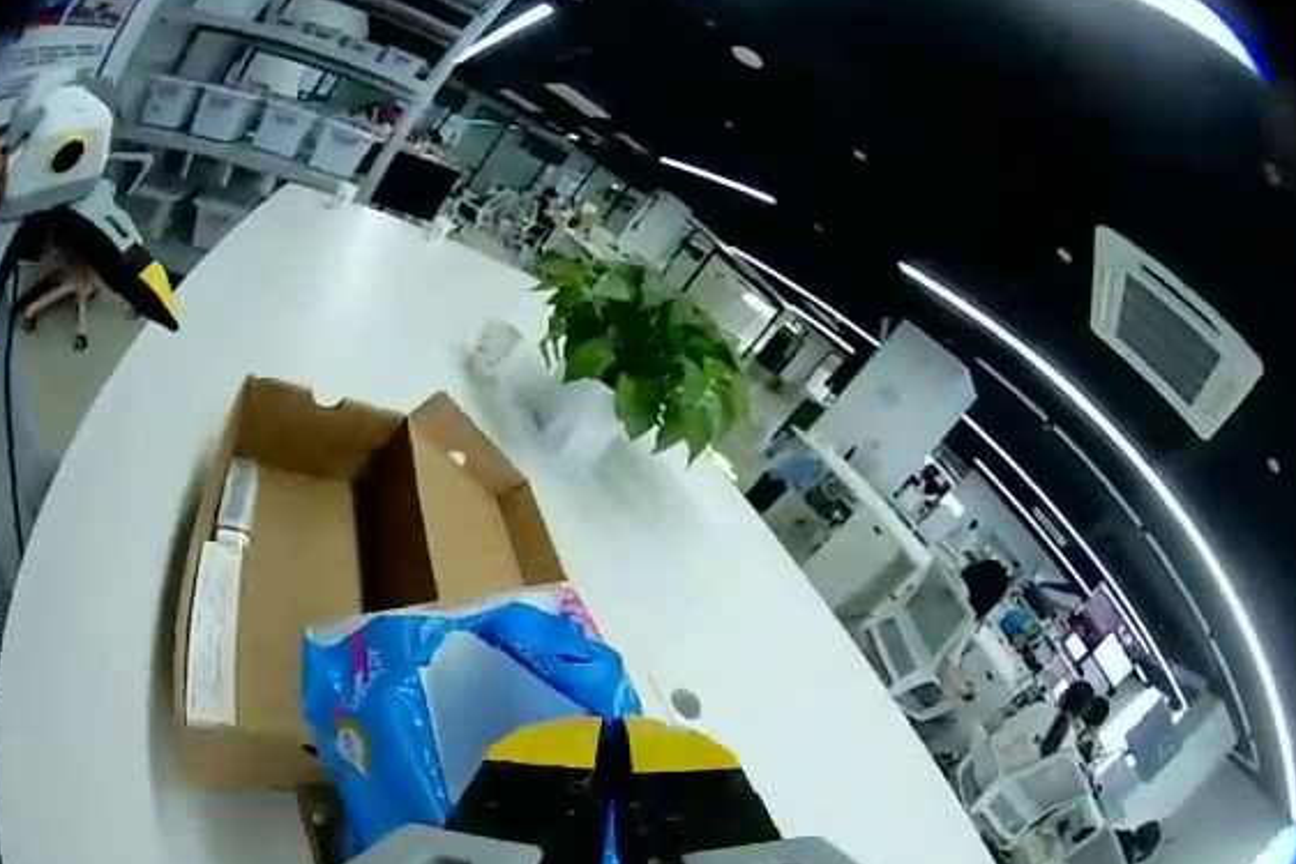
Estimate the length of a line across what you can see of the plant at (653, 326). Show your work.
Real span ≈ 16.3 cm
Edges: (604, 384), (681, 295)
Span in pixels = √((681 - 604)² + (384 - 295)²) = 118 px
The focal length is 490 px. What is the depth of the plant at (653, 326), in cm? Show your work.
Depth = focal length · real span / span in pixels = 490 · 16.3 / 118 = 67.7 cm
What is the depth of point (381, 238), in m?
1.061
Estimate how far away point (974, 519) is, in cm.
497.7
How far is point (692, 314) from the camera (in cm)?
64.2
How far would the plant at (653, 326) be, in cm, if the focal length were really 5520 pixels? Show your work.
Depth = focal length · real span / span in pixels = 5520 · 16.3 / 118 = 762.5 cm
